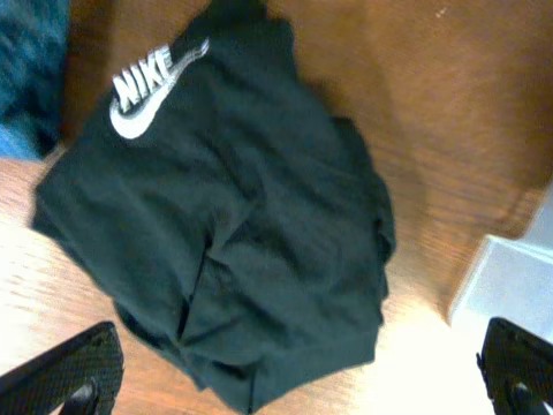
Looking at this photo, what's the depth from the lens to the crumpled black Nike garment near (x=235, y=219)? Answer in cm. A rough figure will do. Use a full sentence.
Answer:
The camera is 17 centimetres from the crumpled black Nike garment near (x=235, y=219).
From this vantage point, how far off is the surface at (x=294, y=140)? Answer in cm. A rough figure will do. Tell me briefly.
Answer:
17 centimetres from the camera.
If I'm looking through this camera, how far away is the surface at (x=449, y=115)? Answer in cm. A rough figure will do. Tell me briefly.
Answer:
I'd estimate 21 centimetres.
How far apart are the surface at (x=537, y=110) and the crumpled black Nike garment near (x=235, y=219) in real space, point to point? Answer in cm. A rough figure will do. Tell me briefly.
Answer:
approx 18 centimetres
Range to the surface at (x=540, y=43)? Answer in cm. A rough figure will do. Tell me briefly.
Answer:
Maybe 20 centimetres.
